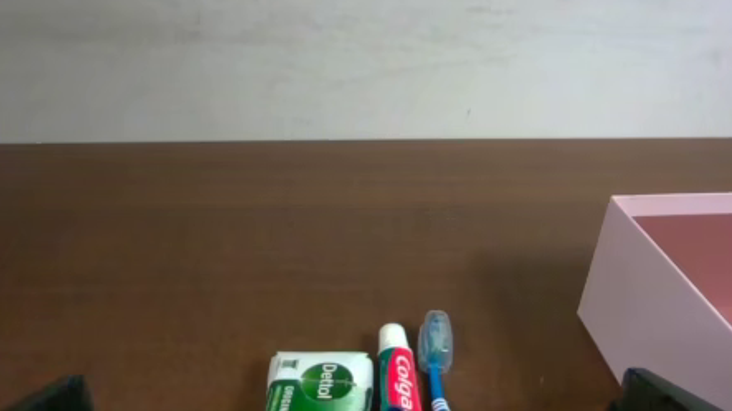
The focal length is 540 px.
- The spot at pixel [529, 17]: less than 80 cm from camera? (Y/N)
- Y
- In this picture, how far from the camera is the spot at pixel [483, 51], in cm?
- 57.7 cm
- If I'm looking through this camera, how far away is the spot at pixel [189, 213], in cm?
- 47.4 cm
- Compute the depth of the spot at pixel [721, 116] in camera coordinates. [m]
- 0.625 m
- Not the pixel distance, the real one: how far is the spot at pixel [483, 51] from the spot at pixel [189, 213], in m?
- 0.346 m
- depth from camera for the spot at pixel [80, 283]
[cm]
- 38.8 cm
